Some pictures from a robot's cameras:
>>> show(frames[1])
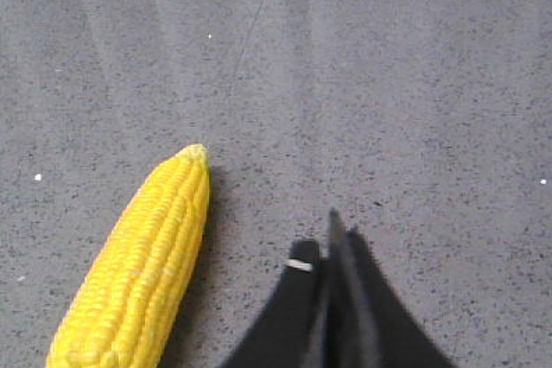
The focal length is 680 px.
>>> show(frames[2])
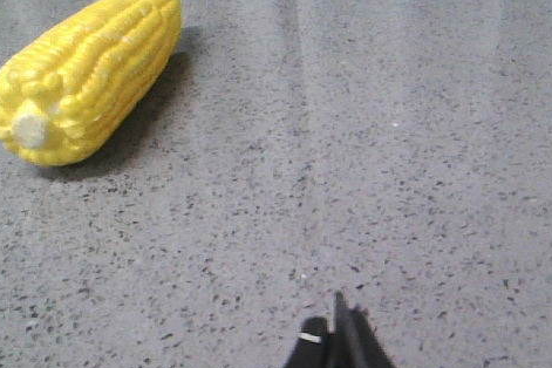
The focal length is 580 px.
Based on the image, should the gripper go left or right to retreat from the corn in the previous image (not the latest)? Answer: right
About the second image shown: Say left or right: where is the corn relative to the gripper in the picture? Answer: left
